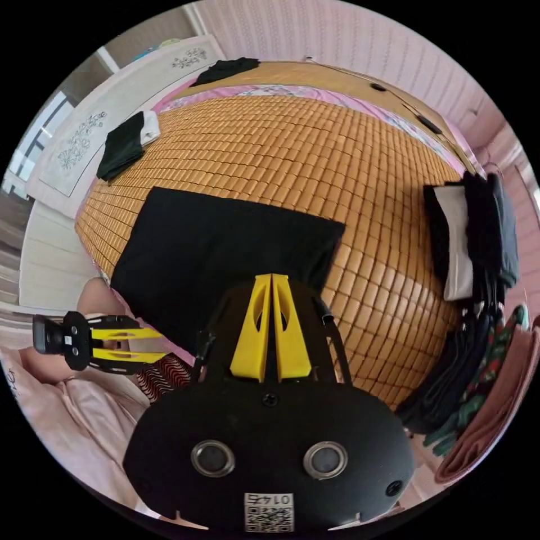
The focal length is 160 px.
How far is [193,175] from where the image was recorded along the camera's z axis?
0.862 feet

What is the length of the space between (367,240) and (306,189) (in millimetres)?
122

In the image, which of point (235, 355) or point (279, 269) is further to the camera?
point (279, 269)

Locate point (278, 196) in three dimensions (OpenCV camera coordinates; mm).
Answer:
(11, -125, 230)

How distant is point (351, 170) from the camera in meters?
0.223

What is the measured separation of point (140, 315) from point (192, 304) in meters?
0.132

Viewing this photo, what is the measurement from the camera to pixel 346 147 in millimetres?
231

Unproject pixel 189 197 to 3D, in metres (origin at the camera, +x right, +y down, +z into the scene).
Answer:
(-0.147, -0.141, 0.243)

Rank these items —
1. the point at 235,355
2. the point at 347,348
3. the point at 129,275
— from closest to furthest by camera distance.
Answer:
the point at 235,355 → the point at 347,348 → the point at 129,275

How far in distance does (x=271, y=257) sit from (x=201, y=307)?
12.1cm

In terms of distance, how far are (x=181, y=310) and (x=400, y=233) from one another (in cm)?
36.5

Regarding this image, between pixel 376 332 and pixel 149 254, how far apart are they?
0.390 meters

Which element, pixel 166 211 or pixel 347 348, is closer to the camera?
pixel 347 348

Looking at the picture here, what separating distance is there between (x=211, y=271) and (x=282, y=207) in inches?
5.41

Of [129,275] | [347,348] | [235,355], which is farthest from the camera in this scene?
[129,275]

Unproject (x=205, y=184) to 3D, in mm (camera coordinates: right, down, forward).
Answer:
(-125, -173, 256)

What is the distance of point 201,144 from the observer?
0.279 metres

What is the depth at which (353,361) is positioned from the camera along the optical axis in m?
0.181

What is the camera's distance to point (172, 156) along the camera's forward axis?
0.935 feet

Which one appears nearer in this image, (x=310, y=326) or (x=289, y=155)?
(x=310, y=326)

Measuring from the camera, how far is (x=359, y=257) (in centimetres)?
19.8

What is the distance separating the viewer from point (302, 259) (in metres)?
0.199

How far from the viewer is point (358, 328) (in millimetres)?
187
